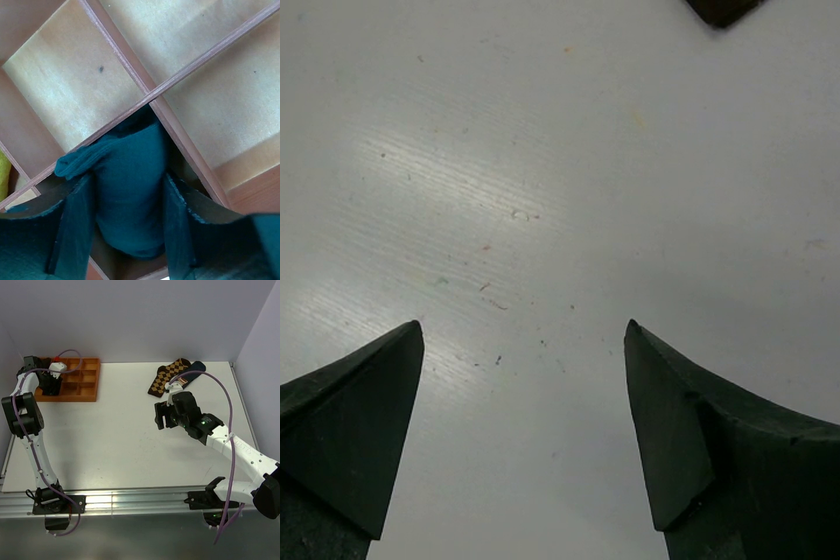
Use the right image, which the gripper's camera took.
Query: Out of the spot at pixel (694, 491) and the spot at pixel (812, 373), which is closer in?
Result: the spot at pixel (694, 491)
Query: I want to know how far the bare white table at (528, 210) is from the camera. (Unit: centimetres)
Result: ~32.0 cm
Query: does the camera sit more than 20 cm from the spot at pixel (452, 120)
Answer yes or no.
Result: yes
